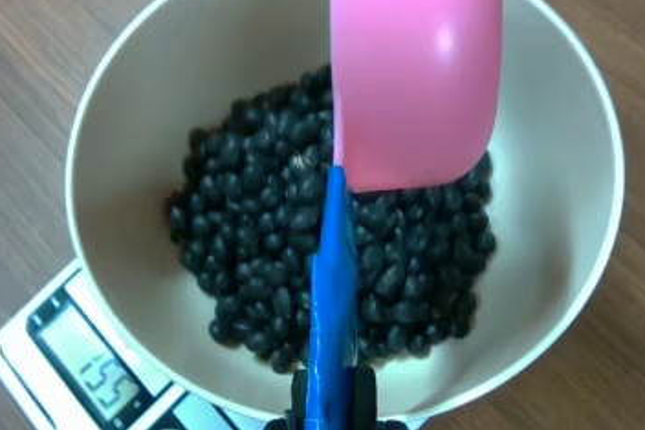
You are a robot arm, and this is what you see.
Q: Which way, left or right, should the display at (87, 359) be dragged across the image to reach the bowl at (229, 35)?
A: right
Q: If the robot picked up the display, which way would it have to carry it in the image to reach the bowl at (229, 35), down or up?
A: up
Q: Would the display be too wide for fingers opened to 4.6 cm? True or false?
A: false
